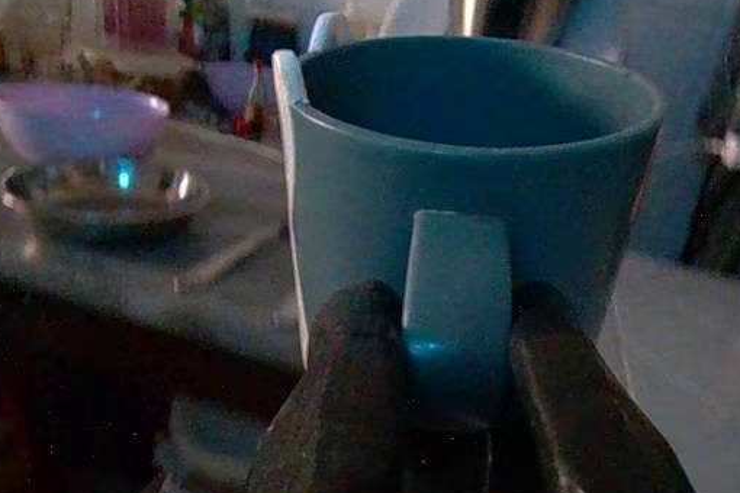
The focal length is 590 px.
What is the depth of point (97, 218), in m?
0.411
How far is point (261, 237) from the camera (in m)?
0.479
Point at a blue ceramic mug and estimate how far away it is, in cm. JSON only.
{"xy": [462, 166], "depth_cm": 8.5}
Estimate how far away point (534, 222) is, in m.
0.093
